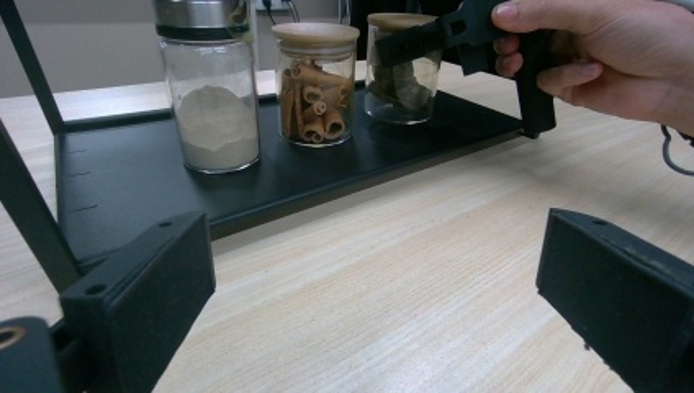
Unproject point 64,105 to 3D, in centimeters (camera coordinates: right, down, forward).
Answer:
(-30.9, -10.0, 38.6)

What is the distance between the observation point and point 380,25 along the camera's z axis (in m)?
0.315

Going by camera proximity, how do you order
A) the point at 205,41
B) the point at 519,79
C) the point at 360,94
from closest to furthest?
1. the point at 205,41
2. the point at 519,79
3. the point at 360,94

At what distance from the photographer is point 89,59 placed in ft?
4.743

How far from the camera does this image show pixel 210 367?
0.442 feet

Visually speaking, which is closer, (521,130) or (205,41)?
(205,41)

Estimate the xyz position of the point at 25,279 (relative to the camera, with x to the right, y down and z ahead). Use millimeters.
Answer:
(-155, 40, 170)

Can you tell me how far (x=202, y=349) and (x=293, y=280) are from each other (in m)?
0.050

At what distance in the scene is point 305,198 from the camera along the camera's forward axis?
0.217 metres

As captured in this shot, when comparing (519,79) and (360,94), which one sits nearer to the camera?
(519,79)

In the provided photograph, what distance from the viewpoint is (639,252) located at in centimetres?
6.8

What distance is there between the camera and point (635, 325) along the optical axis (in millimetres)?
67

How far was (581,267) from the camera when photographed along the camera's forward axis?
7.9 centimetres

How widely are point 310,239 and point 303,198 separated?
2.8 cm

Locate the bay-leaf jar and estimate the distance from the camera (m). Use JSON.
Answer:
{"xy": [401, 69], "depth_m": 0.319}

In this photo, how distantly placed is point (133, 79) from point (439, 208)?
1.765 meters

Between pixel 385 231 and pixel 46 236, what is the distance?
15.9 cm

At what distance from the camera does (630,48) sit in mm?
230
